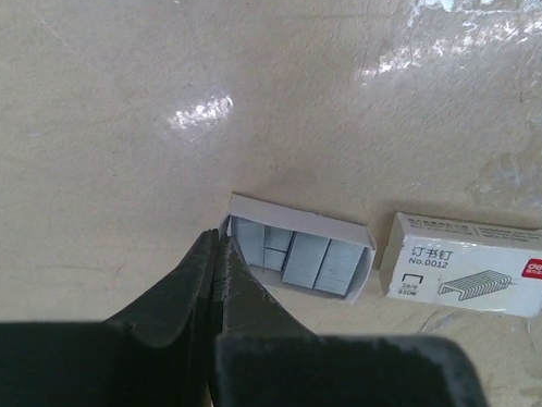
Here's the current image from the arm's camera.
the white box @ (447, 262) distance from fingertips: 0.079 m
